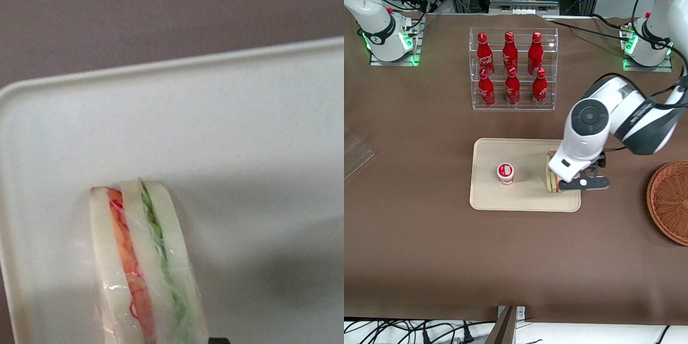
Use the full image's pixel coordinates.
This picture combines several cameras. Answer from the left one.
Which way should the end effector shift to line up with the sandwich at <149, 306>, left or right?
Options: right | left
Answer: right
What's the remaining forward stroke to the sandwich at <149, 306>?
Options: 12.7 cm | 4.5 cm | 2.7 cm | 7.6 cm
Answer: 2.7 cm
